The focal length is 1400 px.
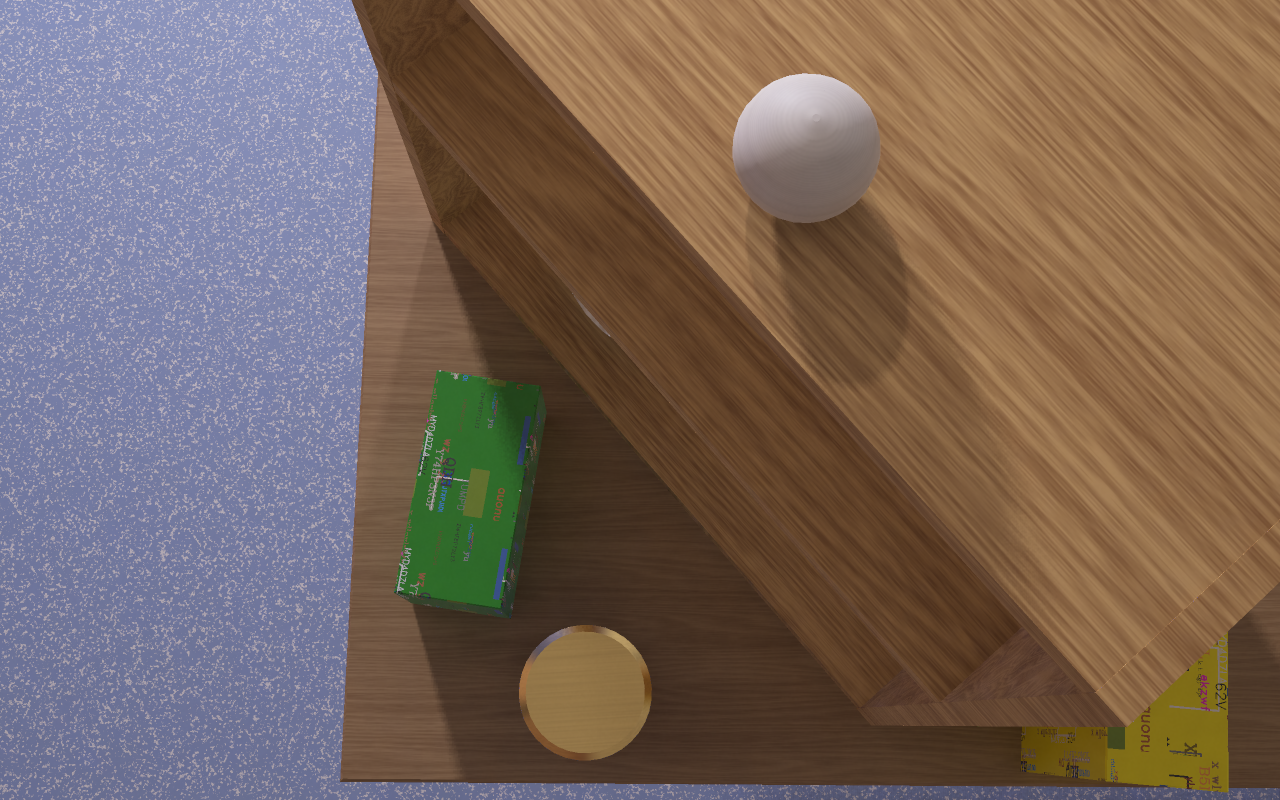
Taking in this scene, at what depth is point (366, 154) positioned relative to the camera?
1.63m

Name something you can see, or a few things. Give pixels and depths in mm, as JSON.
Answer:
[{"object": "ball", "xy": [806, 148], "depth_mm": 433}, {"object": "can", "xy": [585, 692], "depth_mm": 776}]

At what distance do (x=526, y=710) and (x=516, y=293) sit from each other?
0.942 feet

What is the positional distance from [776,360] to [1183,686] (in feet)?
0.92

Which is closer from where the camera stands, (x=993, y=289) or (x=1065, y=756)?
(x=993, y=289)

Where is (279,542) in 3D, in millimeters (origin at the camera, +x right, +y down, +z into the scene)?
(-393, 155, 1528)

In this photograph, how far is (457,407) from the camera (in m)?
0.85

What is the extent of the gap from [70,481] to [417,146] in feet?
3.00

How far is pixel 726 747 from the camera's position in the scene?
0.88 meters

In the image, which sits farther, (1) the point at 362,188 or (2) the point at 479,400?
(1) the point at 362,188

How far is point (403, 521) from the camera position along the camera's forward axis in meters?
0.91

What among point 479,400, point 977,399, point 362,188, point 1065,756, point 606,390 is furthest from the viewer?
point 362,188

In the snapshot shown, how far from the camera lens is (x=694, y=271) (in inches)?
27.64

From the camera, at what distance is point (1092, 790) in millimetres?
1483

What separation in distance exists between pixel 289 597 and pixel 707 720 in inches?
29.99

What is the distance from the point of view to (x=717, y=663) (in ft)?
2.92

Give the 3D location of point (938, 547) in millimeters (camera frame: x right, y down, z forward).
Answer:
(143, 71, 673)

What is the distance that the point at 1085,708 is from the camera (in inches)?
18.24
